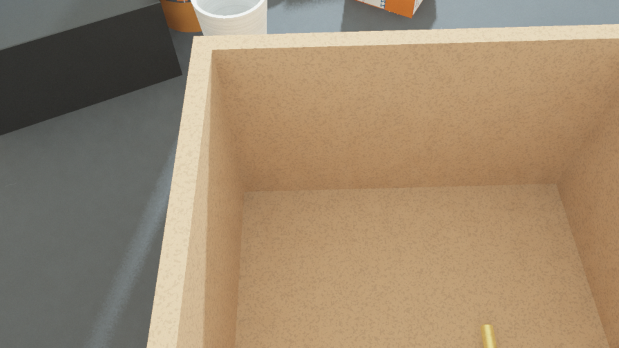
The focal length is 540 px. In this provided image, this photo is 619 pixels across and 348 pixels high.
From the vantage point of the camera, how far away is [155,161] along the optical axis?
0.503m

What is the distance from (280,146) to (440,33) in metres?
0.150

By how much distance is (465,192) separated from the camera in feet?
1.551

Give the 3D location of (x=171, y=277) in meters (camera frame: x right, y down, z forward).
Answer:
(-0.065, 0.048, 0.254)

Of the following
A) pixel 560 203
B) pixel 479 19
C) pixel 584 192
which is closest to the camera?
pixel 584 192

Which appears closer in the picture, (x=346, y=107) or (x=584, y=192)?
(x=346, y=107)

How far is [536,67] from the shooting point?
35.8cm

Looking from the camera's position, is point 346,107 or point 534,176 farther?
point 534,176

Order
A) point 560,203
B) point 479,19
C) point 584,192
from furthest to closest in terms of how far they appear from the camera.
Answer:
point 479,19, point 560,203, point 584,192

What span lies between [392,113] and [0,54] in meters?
0.335

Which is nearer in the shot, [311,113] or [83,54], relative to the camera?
[311,113]

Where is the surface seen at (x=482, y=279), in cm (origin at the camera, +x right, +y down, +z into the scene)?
(13.7, 8.3, 42.7)

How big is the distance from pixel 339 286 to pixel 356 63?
6.95 inches

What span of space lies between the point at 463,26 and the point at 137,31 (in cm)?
34.4

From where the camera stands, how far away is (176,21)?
592mm

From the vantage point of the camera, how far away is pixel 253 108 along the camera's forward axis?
387 mm

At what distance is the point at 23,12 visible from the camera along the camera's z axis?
0.482m

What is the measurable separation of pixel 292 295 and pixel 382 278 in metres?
0.072

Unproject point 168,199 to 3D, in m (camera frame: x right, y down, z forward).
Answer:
(-0.125, 0.022, 0.479)

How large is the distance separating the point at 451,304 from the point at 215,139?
220mm

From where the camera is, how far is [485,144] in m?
0.427

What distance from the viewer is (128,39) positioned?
502 millimetres

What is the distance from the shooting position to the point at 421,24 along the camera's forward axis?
600mm
